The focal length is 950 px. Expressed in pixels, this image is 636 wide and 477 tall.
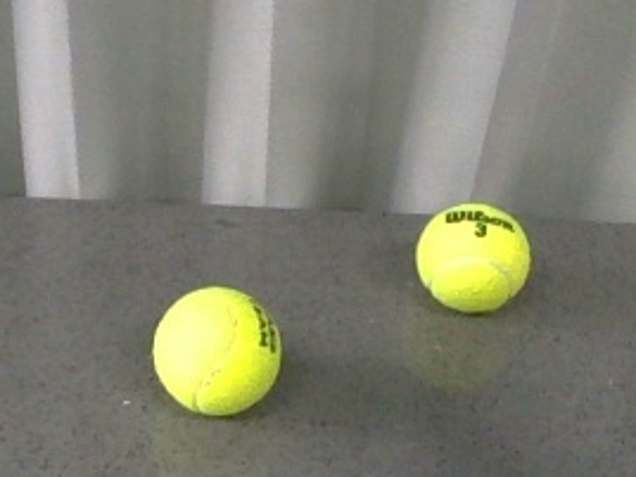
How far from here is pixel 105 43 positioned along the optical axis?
63.9cm

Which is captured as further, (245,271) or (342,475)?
(245,271)

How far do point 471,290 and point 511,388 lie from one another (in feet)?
0.22

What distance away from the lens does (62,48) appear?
2.039 feet

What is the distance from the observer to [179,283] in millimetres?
613

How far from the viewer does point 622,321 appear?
0.64 metres

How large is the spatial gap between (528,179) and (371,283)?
0.18 m

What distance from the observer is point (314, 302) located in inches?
24.19

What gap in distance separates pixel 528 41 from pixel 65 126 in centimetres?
32.7

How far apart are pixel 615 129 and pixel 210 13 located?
315mm

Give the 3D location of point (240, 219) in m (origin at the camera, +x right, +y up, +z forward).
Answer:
(-0.058, 0.014, 0.695)

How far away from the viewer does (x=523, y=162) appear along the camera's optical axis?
0.74 m

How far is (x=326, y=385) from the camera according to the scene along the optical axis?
0.54 meters

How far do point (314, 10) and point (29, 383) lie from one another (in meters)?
0.31

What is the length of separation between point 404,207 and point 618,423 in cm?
25.2

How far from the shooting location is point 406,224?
28.42 inches

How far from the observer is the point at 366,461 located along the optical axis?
1.621 ft

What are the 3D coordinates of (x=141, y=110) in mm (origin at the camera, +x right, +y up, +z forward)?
(-131, 95, 690)

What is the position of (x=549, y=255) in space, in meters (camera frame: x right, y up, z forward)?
(0.164, -0.012, 0.704)
